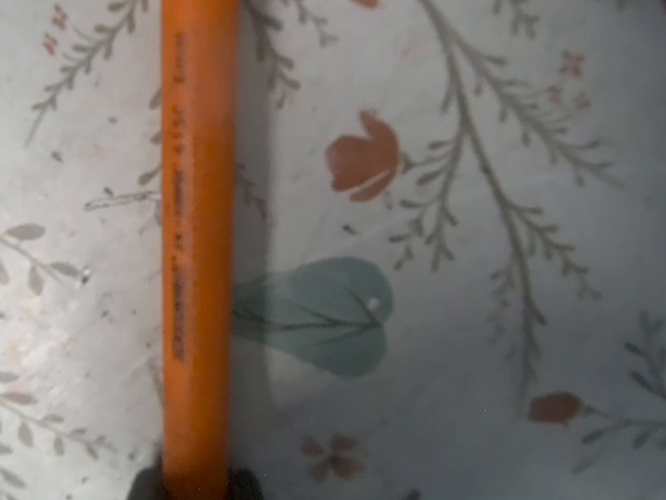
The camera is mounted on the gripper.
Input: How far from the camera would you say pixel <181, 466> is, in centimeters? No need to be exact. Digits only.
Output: 8
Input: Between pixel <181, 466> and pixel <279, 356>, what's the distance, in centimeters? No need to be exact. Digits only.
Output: 2
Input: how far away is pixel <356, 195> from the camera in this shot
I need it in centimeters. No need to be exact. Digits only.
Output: 9
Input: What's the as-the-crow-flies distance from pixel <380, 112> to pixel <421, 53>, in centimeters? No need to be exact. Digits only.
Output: 1
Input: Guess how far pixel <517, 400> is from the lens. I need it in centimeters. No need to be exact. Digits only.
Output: 10
